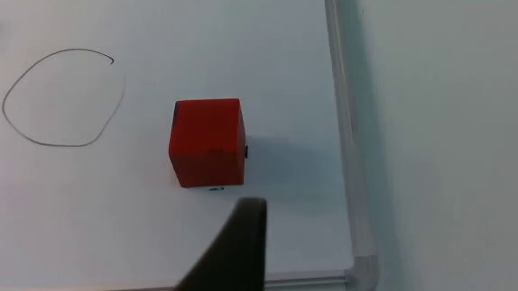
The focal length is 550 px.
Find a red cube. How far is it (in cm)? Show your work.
Pixel: (208, 132)
Edge pixels: (207, 100), (207, 186)
Size in the image = 186 − 100 = 86 px
Physical size ≈ 6.7 cm
Distance = focal length × physical size / size in the image = 550 × 6.7 / 86 = 42.8 cm
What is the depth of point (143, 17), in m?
0.564
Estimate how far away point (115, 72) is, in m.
0.515
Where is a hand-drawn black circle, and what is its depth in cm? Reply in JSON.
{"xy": [85, 50], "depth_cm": 53.7}
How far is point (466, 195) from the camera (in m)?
0.417
